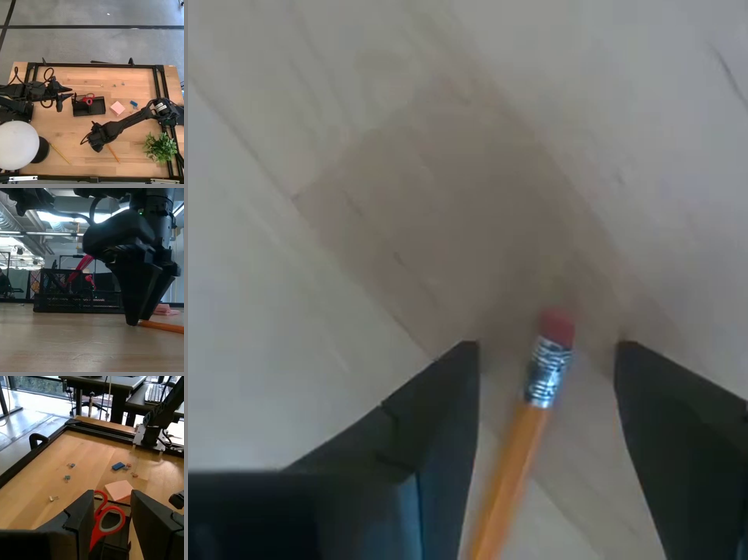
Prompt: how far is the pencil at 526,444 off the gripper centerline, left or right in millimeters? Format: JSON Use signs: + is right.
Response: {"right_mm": -7}

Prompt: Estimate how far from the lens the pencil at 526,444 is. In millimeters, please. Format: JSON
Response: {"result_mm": 115}

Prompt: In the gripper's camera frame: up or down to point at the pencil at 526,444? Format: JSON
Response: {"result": "down"}

